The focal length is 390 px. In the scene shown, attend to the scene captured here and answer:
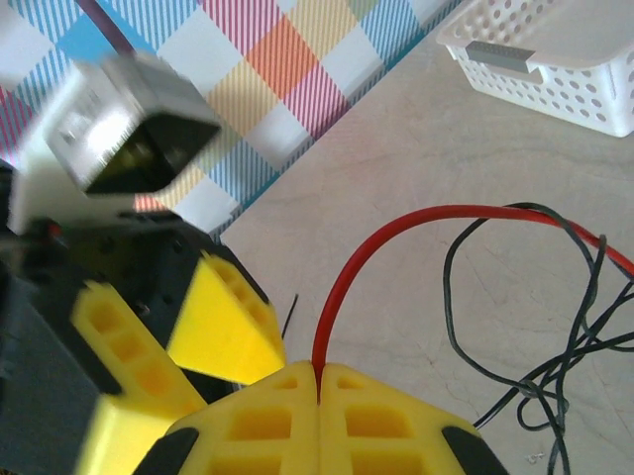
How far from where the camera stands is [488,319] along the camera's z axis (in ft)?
0.955

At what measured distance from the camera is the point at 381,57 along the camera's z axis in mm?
662

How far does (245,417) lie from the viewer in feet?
0.234

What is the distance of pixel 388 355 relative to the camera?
32.6 centimetres

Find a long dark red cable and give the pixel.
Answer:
(398,224)

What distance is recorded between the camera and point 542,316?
0.268 m

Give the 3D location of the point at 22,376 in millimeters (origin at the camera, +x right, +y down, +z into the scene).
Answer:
(-80, 38, 107)

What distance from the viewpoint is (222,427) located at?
65mm

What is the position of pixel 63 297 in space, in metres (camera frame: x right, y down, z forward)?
(-0.072, 0.017, 0.112)

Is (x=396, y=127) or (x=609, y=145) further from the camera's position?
(x=396, y=127)

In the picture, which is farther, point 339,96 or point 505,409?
point 339,96

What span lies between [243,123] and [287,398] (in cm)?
60.8

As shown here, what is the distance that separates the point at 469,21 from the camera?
416 millimetres

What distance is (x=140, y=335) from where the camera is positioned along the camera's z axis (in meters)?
0.120

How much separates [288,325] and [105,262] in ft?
0.966

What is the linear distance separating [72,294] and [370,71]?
65.2 centimetres

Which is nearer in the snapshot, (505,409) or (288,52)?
(505,409)

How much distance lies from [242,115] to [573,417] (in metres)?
0.567
